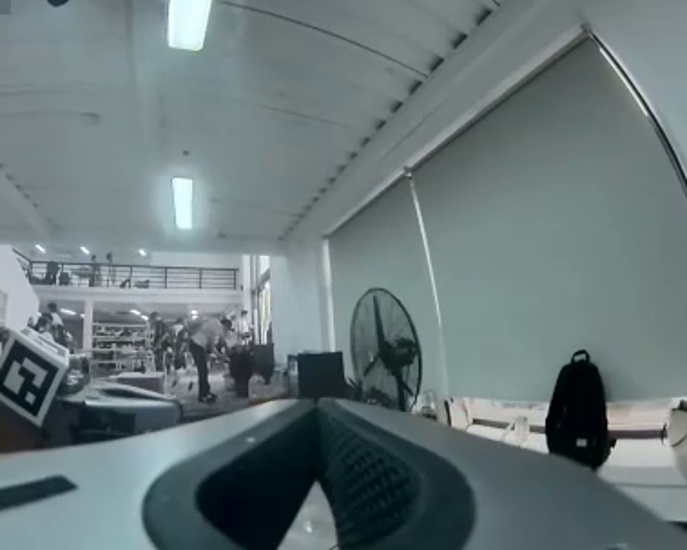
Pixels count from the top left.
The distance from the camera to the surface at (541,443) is 1272 millimeters.
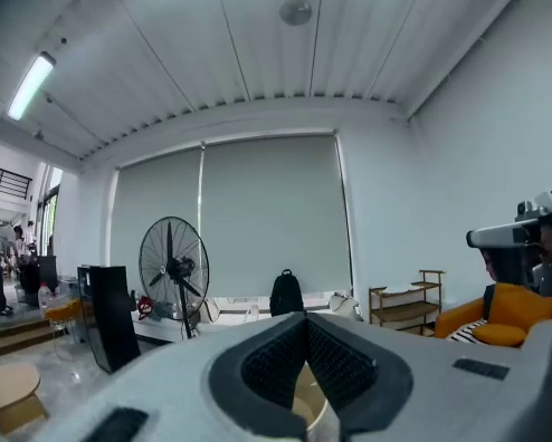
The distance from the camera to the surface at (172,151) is 2182 millimeters.
